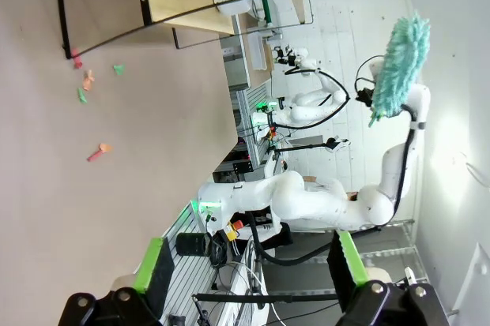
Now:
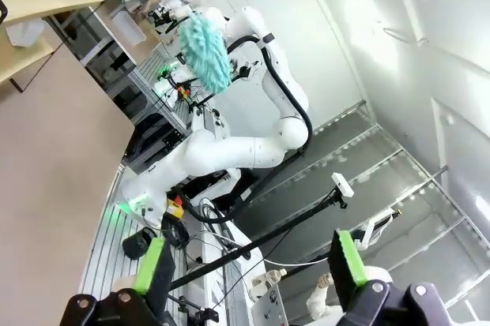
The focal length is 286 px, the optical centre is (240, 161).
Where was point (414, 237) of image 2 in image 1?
out of view
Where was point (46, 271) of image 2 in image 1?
[103, 231]
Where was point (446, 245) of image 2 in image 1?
out of view
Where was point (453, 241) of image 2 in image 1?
out of view
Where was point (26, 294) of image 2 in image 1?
[76, 248]
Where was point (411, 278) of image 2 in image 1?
out of view
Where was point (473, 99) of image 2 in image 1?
out of view
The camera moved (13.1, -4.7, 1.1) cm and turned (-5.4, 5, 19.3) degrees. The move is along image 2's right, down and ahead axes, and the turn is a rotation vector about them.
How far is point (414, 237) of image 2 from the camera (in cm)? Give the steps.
Same point in image 1: out of view, so can't triangulate
Estimated depth ≈ 244.2 cm
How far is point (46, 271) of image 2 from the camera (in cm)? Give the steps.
Same point in image 1: (103, 231)
Lens distortion: too large to triangulate
Estimated depth ≈ 40.1 cm
